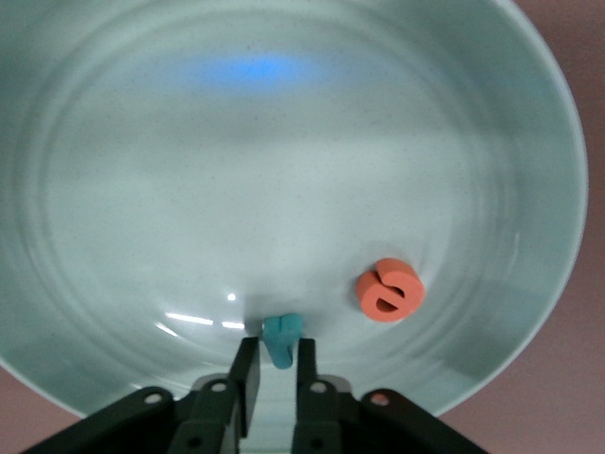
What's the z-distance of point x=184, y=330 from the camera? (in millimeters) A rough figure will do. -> Around 156 millimeters
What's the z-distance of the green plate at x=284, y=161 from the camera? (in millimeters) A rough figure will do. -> Around 119 millimeters
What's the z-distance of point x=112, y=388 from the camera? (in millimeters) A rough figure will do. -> Around 154 millimeters
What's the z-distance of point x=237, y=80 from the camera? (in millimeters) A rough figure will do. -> Around 106 millimeters
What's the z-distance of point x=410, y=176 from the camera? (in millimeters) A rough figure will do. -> Around 123 millimeters
